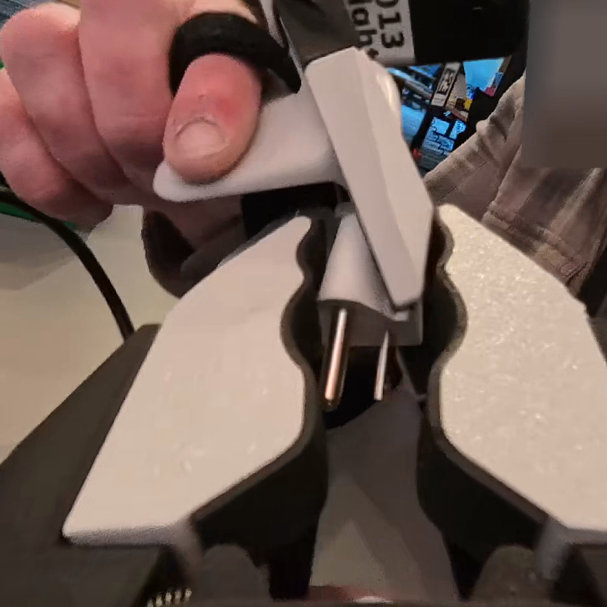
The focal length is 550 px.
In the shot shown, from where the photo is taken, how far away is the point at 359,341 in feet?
0.402

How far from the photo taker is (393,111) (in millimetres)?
131

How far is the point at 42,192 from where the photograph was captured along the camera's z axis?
177 mm

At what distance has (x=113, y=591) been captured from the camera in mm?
62

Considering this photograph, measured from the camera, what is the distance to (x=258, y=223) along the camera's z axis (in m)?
0.182

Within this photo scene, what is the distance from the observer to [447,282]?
98 millimetres

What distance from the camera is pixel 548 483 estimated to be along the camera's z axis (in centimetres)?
6.5

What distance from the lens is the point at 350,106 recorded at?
118 mm

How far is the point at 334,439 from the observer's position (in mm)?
434
